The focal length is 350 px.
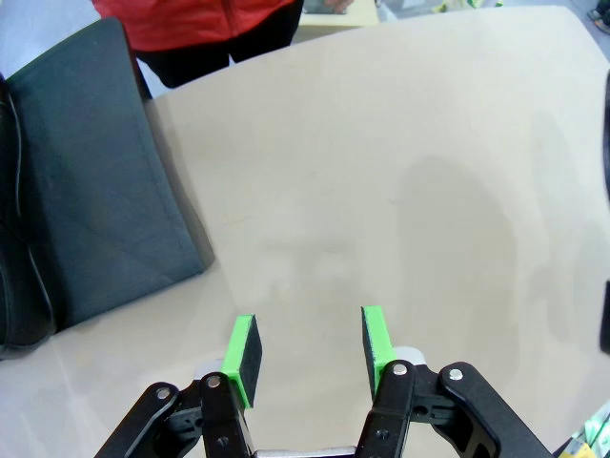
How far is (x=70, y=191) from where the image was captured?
0.804 ft

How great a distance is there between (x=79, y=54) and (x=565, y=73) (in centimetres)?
63.3

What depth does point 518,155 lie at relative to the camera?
357mm

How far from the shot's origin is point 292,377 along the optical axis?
12.18 inches

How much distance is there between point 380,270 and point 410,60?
0.254 metres

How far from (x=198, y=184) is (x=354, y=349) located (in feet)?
0.731

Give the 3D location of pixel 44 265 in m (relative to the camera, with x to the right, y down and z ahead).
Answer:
(-0.231, 0.028, 0.244)

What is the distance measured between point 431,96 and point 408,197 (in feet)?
0.429

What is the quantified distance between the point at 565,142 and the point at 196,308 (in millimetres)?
501

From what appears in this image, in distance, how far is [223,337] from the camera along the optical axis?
0.313 meters

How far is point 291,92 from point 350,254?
0.185 m

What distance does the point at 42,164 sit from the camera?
0.785 ft

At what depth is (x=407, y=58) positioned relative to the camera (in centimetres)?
37.0

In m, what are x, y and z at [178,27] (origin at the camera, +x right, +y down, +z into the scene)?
(-0.200, -0.327, 0.454)

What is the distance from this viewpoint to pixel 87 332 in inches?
12.05

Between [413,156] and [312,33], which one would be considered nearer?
[413,156]

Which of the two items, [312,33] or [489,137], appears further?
[312,33]

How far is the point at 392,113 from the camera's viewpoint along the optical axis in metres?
0.356

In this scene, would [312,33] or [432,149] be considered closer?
[432,149]

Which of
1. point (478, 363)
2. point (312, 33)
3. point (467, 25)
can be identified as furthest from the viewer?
point (312, 33)

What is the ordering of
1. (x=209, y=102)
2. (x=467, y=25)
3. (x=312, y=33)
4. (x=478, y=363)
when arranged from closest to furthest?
(x=478, y=363), (x=209, y=102), (x=467, y=25), (x=312, y=33)

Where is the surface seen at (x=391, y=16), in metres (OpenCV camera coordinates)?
(0.394, -0.996, 1.337)

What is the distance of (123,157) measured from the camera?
249mm
